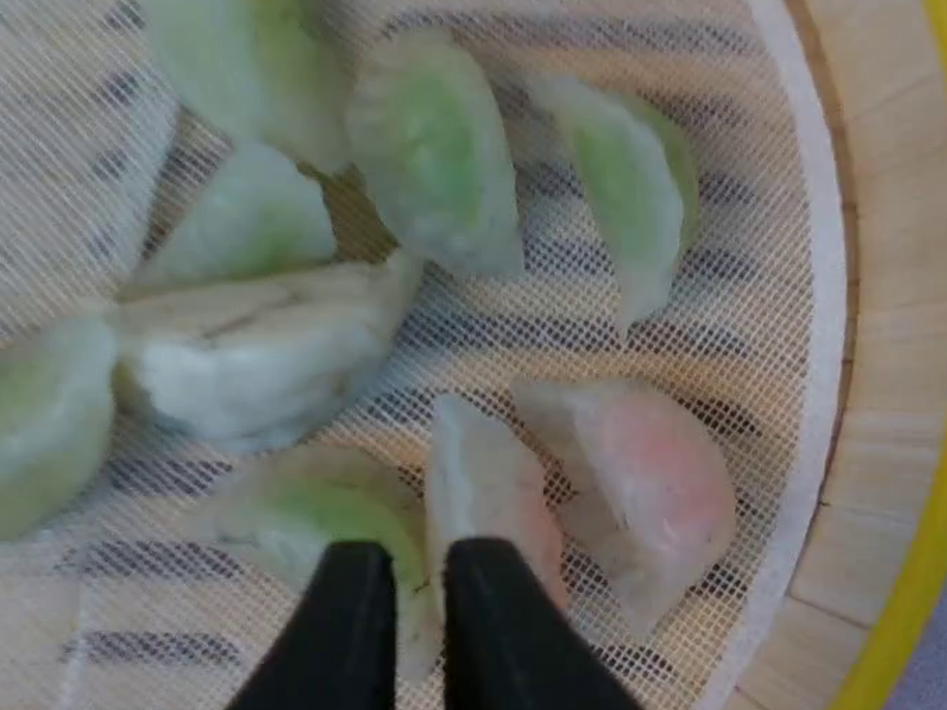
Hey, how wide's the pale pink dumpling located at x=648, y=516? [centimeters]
3.0

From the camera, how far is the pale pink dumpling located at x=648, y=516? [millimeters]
222

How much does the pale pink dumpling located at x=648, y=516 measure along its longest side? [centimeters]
4.2

